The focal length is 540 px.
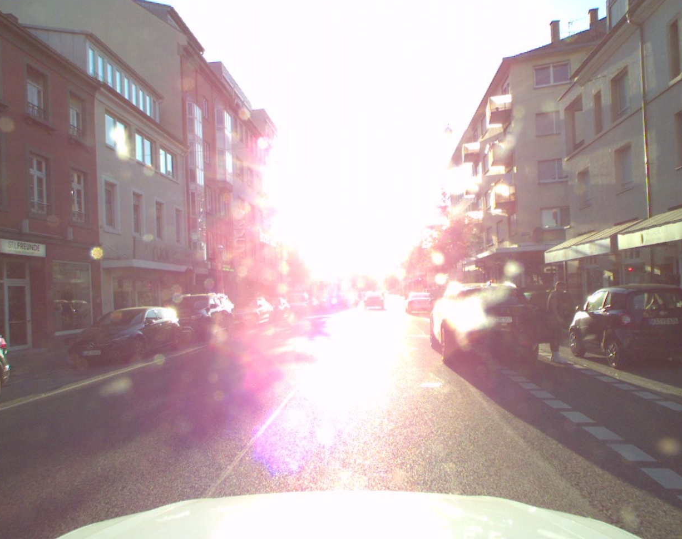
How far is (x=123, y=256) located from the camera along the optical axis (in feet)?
68.5

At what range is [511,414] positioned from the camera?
21.5ft

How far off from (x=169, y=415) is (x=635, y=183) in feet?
60.2

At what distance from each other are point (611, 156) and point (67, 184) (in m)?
20.3

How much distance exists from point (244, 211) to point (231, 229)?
5.04m

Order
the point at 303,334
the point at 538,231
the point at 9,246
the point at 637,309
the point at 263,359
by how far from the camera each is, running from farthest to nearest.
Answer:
1. the point at 538,231
2. the point at 303,334
3. the point at 9,246
4. the point at 263,359
5. the point at 637,309

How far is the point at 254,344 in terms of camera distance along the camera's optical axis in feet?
54.8

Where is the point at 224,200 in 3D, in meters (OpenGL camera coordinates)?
(-8.32, 4.76, -38.11)

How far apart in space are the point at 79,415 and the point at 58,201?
523 inches

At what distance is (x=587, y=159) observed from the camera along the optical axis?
23.8m

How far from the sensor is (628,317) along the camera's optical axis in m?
10.1

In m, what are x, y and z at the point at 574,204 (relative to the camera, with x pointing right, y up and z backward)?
(10.87, 2.95, -25.48)

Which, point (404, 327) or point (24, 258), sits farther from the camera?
point (404, 327)

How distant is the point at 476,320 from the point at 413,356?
2179 millimetres

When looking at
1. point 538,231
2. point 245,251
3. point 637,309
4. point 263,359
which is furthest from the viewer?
point 245,251

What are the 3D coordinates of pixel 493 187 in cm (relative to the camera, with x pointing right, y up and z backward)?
(1204, 637, -4335)

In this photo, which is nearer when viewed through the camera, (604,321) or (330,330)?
(604,321)

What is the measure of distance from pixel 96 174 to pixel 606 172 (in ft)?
65.9

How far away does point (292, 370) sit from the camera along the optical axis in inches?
416

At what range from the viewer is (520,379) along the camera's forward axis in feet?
29.9

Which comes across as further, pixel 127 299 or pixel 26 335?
pixel 127 299

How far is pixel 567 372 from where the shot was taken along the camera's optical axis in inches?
383

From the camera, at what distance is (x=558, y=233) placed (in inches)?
1375
